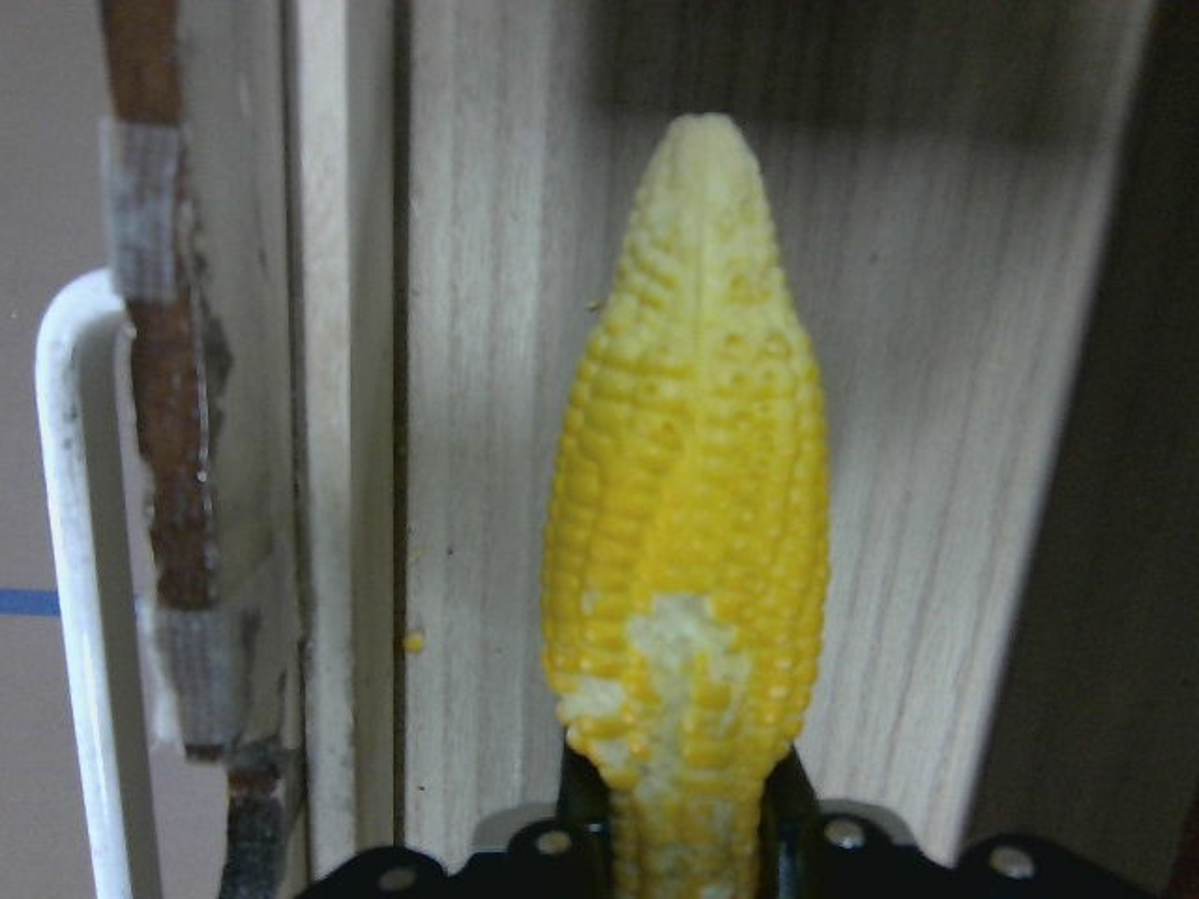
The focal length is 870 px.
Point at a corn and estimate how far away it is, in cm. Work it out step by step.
Position in the image: (684, 579)
Edges: (551, 507), (827, 507)
Apparent size = 827 - 551 = 276 px
True size ≈ 4.0 cm
Depth = focal length * true size / apparent size = 870 * 4.0 / 276 = 12.6 cm
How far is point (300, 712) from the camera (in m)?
0.155
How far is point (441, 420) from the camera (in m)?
0.180
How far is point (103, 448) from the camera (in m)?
0.151
